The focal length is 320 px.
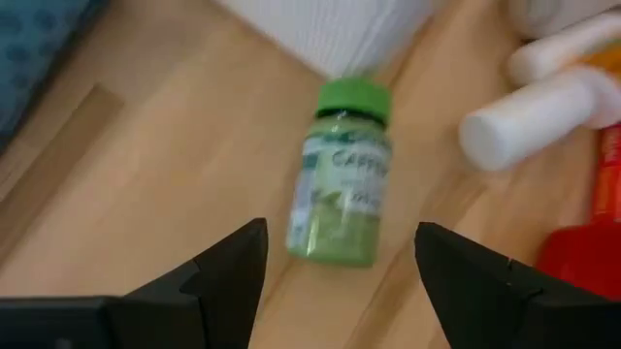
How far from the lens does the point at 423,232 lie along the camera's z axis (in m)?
0.099

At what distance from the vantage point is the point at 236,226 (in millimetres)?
196

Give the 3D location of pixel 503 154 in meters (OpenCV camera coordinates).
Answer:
(0.122, -0.015, 0.201)

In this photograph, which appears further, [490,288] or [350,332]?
[350,332]

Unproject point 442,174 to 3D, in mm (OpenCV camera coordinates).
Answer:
(90, -2, 217)

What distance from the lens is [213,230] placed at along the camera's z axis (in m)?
0.194

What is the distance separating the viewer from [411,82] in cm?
22.5

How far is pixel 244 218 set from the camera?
197 millimetres

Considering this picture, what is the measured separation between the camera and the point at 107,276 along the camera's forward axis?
18.4 cm

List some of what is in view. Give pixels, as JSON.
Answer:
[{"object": "green bottle", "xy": [342, 174]}]

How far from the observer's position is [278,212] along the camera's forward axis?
7.88 inches

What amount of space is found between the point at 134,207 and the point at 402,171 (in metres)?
0.173

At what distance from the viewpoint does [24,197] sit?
185 millimetres

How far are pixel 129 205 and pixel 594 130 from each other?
0.335m

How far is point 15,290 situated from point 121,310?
0.209 m

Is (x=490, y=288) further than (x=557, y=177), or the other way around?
(x=557, y=177)

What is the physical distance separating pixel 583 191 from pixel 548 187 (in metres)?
0.028
